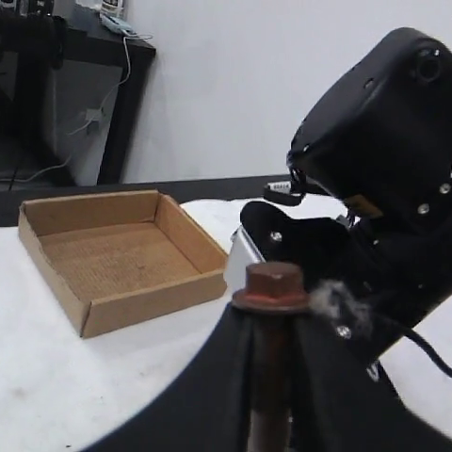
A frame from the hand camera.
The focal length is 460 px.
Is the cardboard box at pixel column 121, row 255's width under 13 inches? Yes.
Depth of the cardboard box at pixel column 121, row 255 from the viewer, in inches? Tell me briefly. Close to 19.2 inches.
